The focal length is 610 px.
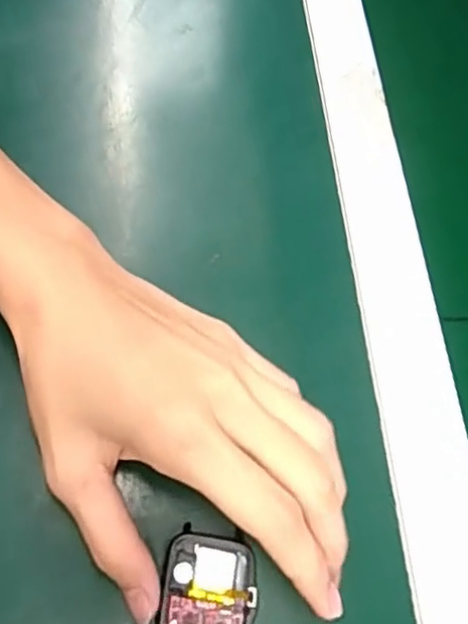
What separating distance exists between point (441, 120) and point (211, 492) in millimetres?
605

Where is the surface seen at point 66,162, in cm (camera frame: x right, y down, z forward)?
(-9.6, -8.6, 33.2)

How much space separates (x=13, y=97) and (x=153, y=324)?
0.615ft

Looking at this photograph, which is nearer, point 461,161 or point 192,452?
point 192,452

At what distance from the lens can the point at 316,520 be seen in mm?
257

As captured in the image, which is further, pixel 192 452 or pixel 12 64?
pixel 12 64

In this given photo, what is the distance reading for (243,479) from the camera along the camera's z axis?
0.237 metres

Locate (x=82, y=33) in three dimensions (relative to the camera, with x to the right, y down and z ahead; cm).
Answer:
(-9.9, -18.1, 36.8)

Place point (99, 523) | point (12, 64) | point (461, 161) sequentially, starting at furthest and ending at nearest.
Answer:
point (461, 161) > point (12, 64) > point (99, 523)

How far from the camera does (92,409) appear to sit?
248 mm

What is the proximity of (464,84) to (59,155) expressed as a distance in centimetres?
52.4

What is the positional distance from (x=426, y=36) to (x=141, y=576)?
0.608 metres

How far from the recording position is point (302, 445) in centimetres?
25.5

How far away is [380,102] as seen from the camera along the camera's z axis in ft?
1.292

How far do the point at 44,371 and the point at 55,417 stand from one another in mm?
19

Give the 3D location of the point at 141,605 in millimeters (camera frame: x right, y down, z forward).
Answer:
(-39, 113, 264)

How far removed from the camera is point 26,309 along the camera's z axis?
26.0cm

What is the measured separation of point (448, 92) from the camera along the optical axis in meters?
0.687

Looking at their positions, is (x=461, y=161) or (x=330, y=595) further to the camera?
(x=461, y=161)

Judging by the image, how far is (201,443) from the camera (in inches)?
9.18

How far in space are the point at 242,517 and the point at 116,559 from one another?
0.057 meters

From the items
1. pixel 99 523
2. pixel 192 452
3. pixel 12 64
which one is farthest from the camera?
pixel 12 64

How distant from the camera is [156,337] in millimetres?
257
